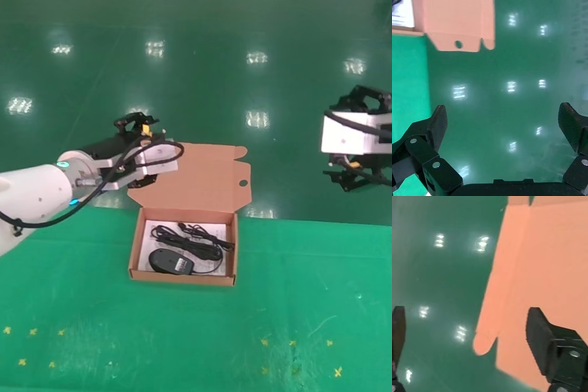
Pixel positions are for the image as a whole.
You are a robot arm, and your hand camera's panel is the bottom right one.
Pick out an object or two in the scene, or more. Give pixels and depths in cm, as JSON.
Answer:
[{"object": "lid", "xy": [579, 267], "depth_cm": 35.1}]

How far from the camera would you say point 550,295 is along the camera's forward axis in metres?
0.374

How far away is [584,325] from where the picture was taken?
1.105ft

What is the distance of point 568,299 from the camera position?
355mm

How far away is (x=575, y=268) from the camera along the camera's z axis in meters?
0.354

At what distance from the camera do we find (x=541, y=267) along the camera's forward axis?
392 mm
